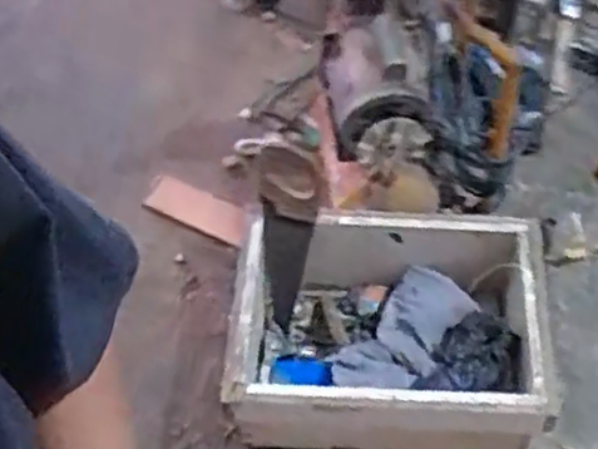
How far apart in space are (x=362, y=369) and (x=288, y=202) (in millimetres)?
315

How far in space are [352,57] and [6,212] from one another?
1146mm

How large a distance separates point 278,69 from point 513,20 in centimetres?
64.0

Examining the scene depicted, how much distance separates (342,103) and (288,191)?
0.176 meters

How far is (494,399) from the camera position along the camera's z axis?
129.5 centimetres

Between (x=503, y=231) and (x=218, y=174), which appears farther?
(x=218, y=174)

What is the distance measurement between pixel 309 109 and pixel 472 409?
909mm

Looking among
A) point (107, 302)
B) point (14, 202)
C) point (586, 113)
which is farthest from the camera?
point (586, 113)

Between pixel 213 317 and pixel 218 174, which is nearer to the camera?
pixel 213 317

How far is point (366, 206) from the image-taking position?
1547 millimetres

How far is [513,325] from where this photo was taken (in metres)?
1.405

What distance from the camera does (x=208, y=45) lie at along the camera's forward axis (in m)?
2.155

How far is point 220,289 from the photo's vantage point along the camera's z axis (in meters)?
1.723

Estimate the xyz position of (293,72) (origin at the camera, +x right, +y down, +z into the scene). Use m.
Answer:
(-0.011, -0.359, 2.000)

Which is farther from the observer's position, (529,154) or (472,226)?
(529,154)

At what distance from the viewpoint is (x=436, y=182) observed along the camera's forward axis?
1629 mm

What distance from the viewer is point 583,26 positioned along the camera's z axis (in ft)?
7.110

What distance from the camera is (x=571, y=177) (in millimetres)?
1916

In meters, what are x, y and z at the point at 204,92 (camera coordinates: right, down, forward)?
(-0.228, -0.321, 2.068)

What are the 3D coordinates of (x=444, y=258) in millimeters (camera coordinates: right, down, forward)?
(267, 63, 1539)

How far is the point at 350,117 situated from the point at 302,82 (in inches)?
22.24

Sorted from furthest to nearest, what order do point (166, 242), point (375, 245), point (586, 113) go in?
point (586, 113) → point (166, 242) → point (375, 245)

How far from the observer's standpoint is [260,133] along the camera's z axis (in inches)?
77.42
